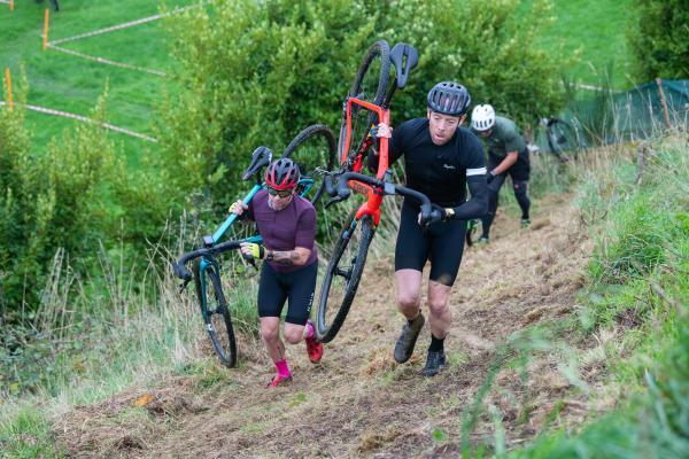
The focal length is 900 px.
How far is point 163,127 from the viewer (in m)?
13.1

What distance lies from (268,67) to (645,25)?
9.07m

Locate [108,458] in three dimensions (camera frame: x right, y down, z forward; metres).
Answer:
(-1.74, 1.69, 6.63)

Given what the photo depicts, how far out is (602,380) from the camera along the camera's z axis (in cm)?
484

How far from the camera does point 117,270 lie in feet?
40.4

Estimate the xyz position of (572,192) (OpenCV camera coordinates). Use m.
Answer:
(3.55, -0.58, 14.05)

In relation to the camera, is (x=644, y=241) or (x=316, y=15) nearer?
(x=644, y=241)

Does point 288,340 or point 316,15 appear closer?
point 288,340

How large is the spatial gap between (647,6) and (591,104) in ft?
14.8

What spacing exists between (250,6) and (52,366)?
6.30m

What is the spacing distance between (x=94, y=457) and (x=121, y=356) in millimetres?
2628

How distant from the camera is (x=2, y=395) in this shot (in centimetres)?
889

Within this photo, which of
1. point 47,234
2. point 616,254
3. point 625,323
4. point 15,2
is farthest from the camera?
point 15,2

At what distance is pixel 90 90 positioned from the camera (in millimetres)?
25312

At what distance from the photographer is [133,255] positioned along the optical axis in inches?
494

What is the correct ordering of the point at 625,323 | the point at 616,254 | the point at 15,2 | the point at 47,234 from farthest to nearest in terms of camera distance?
the point at 15,2 > the point at 47,234 > the point at 616,254 > the point at 625,323

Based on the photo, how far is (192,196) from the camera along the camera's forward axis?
11805mm

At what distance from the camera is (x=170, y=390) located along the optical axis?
25.3ft

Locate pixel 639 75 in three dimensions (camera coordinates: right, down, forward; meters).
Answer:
(6.13, -3.22, 18.77)

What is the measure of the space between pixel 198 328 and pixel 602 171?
5388mm

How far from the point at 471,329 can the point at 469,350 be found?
638mm

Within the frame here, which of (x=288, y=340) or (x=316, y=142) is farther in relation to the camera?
(x=316, y=142)

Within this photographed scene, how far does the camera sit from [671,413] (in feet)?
9.97
